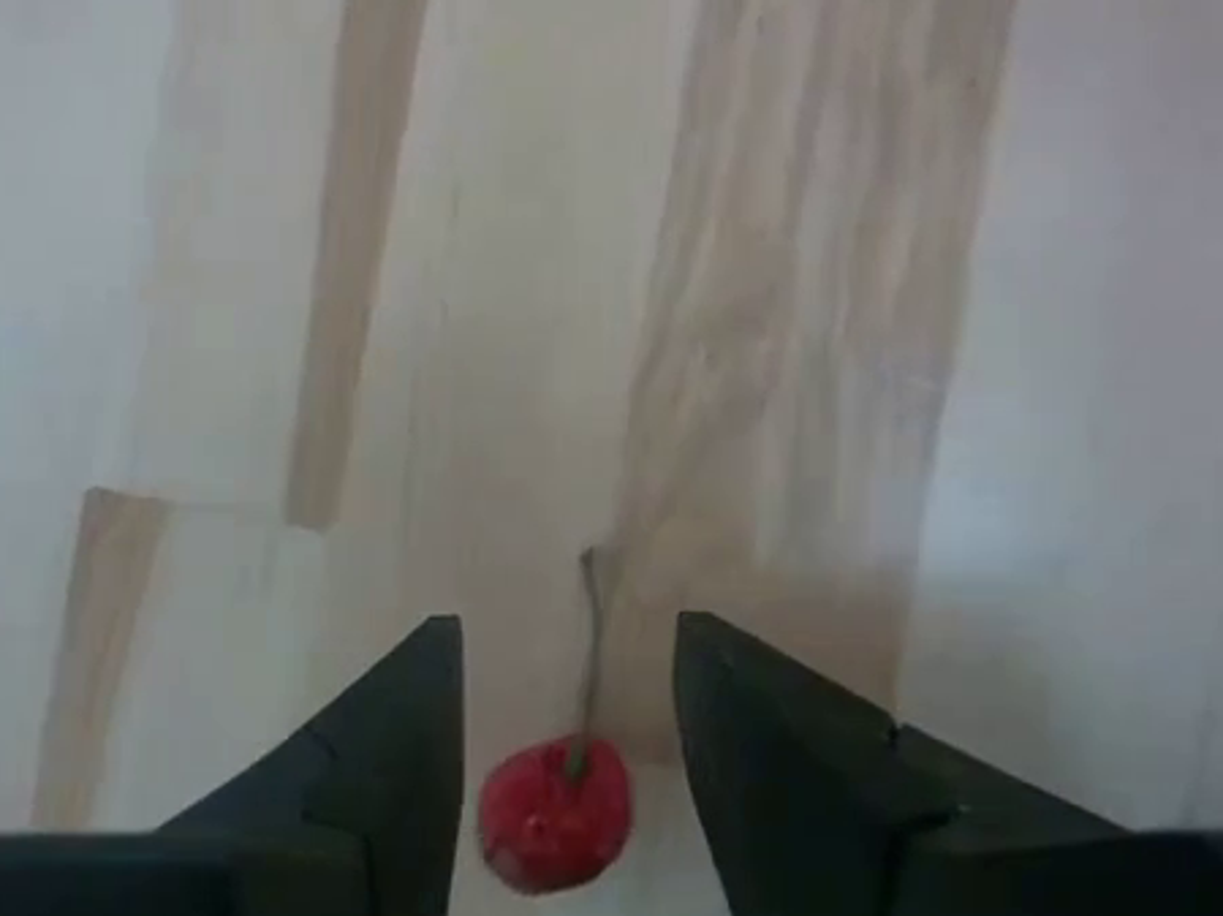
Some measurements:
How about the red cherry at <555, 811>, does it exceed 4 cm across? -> Nope
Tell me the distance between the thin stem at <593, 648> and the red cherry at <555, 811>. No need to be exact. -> 3 cm
